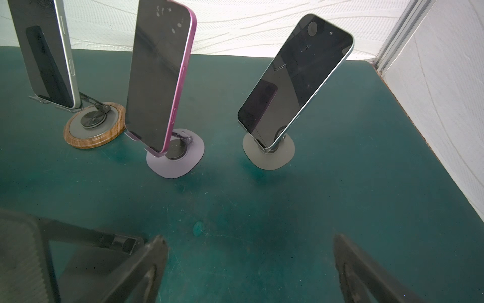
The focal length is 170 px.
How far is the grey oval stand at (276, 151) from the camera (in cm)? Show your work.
Physical span ≈ 8.1 cm
Opposite edges: (244, 151), (294, 152)
Span in the image = √((294 − 244)² + (152 − 151)²) = 50 px
Distance = focal length × physical span ÷ span in the image = 170 × 8.1 ÷ 50 = 27.5 cm
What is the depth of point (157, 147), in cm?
19.9
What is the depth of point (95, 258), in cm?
18.3
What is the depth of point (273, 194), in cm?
23.9
